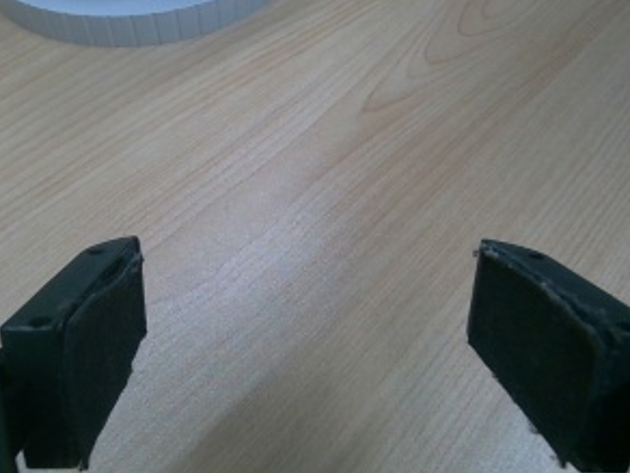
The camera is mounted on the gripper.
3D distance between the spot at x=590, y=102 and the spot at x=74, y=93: 22.8 cm
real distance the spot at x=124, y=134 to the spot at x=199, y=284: 7.8 cm
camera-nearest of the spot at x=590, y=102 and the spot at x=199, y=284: The spot at x=199, y=284
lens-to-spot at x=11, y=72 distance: 20.1 cm
